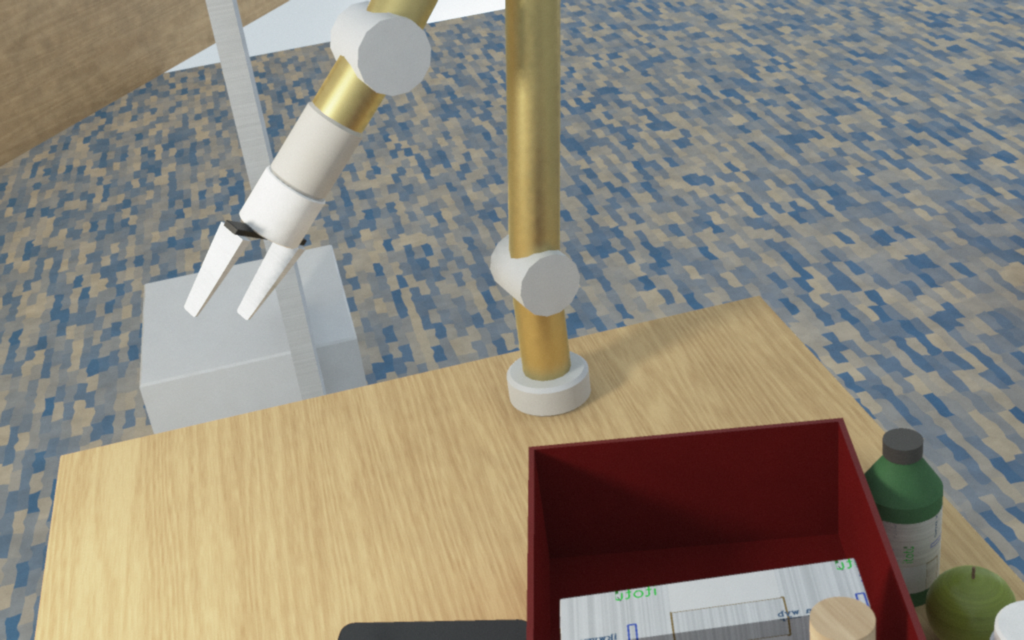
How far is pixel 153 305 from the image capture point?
2501mm

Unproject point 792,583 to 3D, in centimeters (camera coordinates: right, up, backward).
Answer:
(19.2, -18.0, -87.4)

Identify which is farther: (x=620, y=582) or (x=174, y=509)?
(x=174, y=509)

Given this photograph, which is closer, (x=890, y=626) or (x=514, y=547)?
(x=890, y=626)

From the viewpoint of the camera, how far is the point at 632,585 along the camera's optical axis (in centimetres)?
107.8

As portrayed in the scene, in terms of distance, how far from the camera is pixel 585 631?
0.874 meters

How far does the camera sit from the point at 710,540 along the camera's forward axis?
3.636 ft

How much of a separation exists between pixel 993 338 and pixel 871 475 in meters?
1.782

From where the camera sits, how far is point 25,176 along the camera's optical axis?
13.815ft

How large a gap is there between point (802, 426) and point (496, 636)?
303mm

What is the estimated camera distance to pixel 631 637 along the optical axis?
86.1cm

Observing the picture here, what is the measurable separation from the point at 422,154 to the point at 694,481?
295.8 cm

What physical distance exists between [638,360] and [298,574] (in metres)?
0.453

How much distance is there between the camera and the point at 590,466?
42.22 inches

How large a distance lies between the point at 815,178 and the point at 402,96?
63.79 inches

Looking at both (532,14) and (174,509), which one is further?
(174,509)

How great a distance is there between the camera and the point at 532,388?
1.310 meters

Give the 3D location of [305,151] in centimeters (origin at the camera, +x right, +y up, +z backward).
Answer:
(-17.6, 14.4, -108.9)

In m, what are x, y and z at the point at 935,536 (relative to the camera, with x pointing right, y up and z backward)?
(0.329, -0.168, -0.993)

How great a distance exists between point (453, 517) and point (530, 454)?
0.169 m

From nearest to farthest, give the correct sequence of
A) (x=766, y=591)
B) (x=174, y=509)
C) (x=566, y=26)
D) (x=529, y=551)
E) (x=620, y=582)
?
(x=766, y=591) → (x=529, y=551) → (x=620, y=582) → (x=174, y=509) → (x=566, y=26)

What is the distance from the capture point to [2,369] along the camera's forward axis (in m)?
3.048

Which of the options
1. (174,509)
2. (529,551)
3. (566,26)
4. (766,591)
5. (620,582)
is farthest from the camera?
(566,26)
